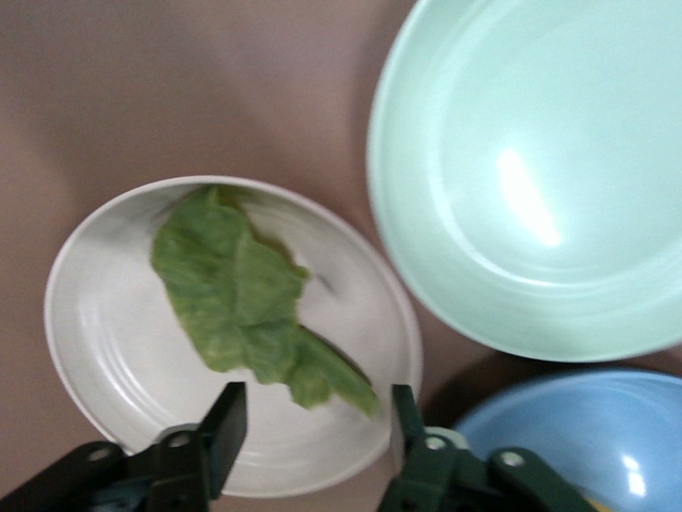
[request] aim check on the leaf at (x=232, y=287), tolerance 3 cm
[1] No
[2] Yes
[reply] 1
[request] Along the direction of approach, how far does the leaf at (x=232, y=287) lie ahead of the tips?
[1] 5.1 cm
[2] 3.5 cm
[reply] 1
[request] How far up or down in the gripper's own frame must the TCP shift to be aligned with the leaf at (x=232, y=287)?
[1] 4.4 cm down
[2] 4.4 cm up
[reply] 2
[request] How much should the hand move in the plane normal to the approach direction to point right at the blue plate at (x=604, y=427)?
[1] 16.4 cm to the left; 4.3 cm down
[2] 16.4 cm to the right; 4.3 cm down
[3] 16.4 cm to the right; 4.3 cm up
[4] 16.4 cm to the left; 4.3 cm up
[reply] 2
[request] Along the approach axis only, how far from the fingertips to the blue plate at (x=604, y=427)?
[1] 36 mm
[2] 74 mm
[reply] 2
